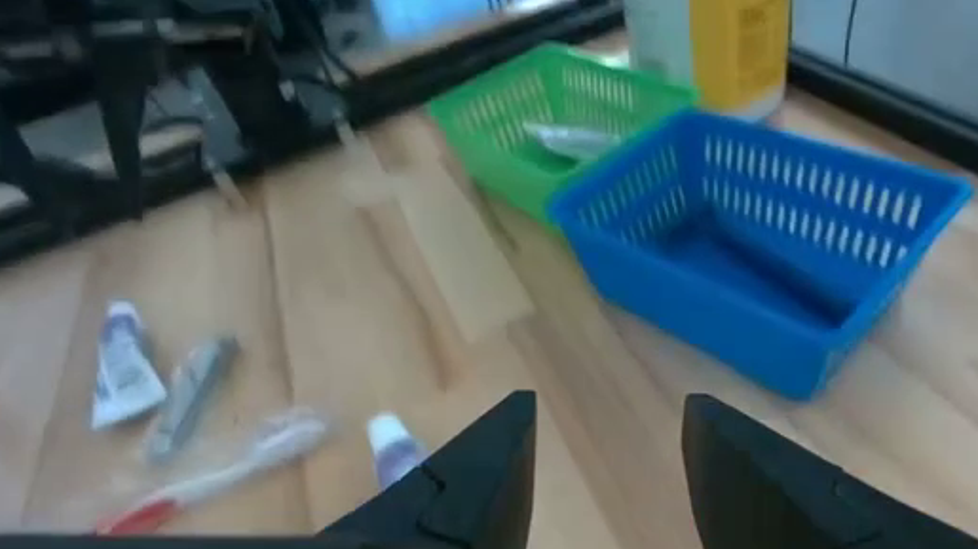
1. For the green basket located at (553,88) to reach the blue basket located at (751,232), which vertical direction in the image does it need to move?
down
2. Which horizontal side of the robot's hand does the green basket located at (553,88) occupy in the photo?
left
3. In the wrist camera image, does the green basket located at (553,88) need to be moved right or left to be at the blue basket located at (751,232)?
right
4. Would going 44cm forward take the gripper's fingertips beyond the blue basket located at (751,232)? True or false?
true
